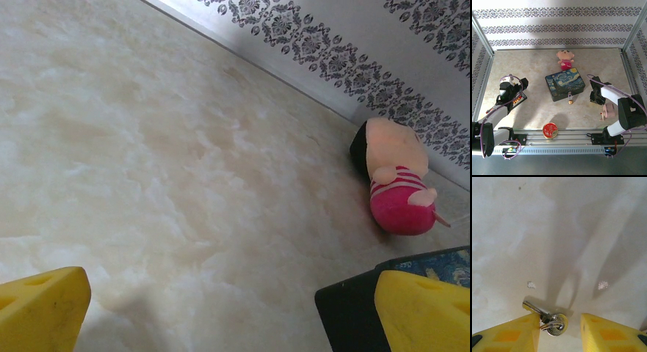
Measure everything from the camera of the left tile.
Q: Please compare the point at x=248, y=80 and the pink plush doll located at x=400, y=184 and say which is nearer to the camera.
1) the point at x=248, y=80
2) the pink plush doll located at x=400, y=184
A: 2
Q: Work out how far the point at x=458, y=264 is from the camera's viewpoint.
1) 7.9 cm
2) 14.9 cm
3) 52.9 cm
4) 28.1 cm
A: 4
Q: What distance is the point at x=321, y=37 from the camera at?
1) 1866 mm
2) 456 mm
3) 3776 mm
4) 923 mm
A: 2
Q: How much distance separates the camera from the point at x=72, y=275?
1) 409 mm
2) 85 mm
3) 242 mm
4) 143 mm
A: 2
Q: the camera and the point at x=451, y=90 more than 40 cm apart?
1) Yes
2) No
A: 1
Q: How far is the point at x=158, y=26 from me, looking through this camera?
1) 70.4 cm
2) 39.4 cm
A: 2
